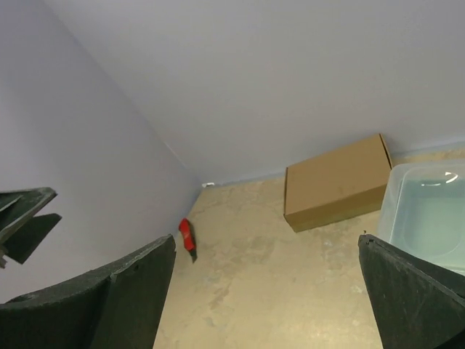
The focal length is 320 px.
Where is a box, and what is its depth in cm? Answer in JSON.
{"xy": [336, 182], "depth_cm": 72.4}
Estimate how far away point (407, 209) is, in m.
0.398
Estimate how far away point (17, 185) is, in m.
0.704
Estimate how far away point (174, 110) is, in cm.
94.8
